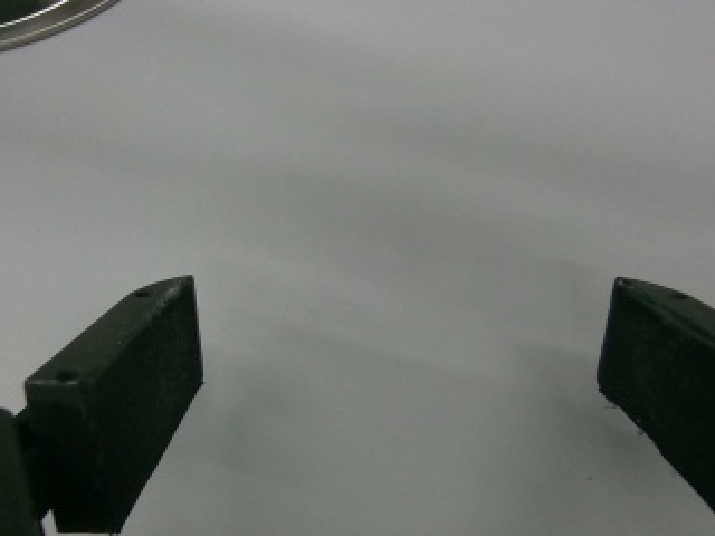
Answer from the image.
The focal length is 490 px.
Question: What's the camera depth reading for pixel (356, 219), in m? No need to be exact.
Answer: Maybe 0.13 m.

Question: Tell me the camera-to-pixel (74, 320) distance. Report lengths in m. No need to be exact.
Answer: It's 0.12 m away.

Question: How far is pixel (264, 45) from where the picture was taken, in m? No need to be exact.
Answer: 0.16 m or so.

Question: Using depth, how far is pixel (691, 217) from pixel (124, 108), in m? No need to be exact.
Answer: About 0.17 m, straight-line.

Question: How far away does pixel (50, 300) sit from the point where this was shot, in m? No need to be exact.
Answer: 0.12 m or so.

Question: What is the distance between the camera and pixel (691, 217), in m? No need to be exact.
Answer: 0.13 m, roughly.

